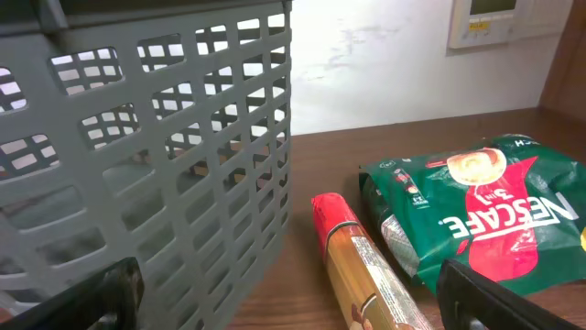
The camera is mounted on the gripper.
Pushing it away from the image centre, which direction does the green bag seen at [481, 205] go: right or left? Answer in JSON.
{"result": "right"}
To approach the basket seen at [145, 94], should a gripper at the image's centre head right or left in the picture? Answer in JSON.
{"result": "left"}
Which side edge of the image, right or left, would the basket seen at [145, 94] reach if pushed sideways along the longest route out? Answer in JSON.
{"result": "right"}
